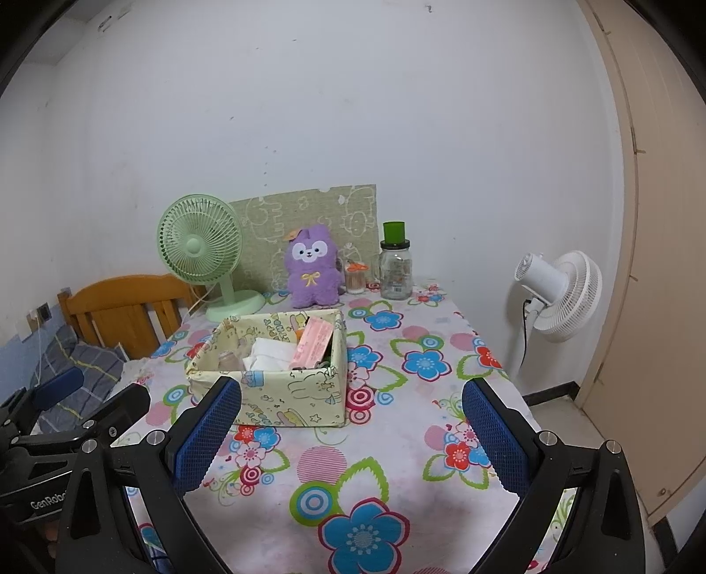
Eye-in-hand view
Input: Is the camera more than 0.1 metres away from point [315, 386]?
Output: yes
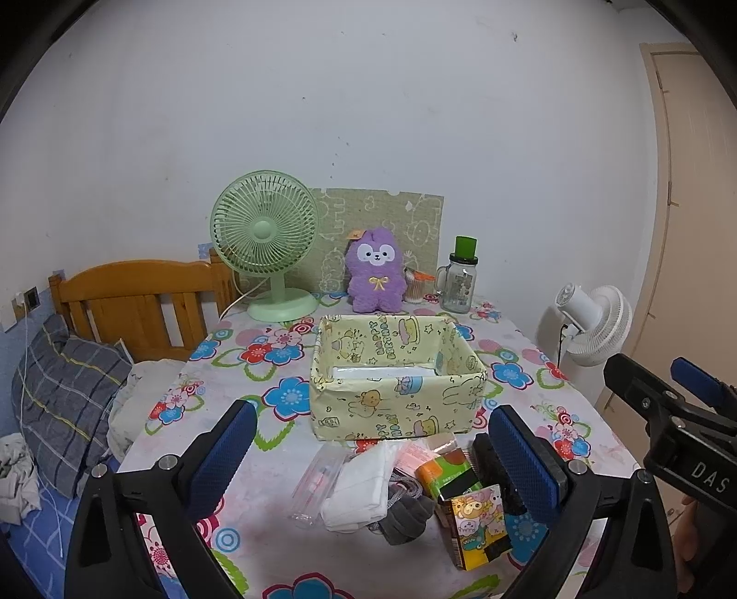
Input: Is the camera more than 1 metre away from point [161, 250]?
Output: no
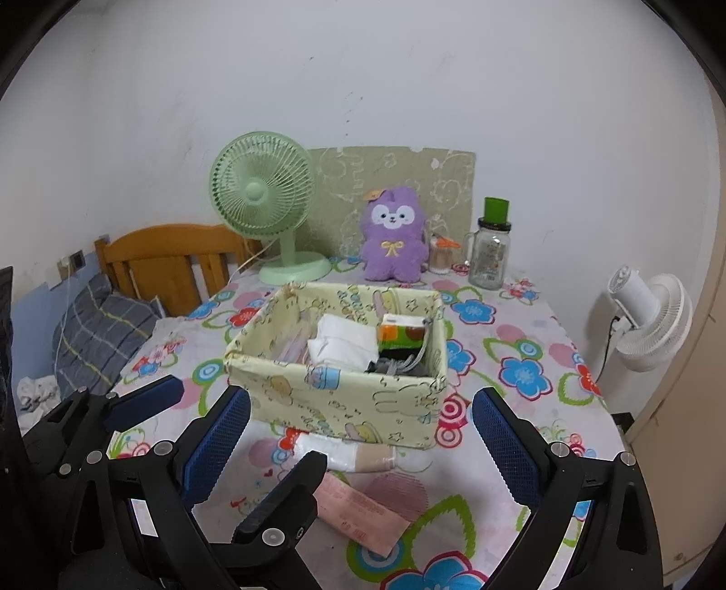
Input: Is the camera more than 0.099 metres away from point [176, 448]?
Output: no
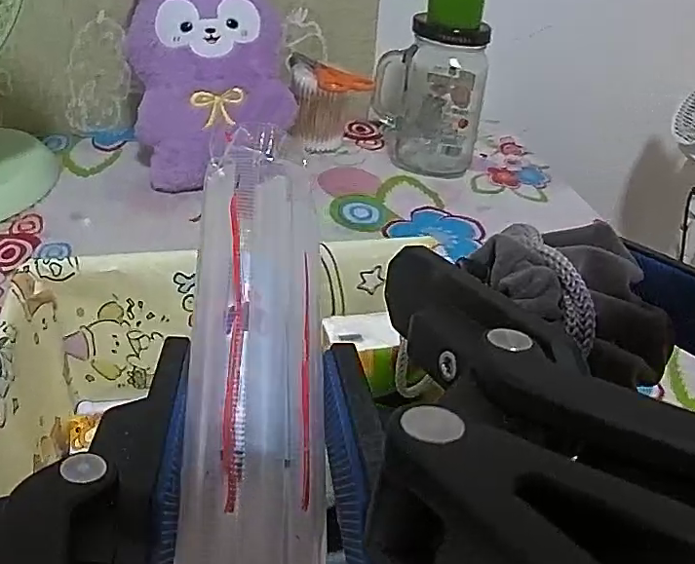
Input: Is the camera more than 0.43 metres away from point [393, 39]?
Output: yes
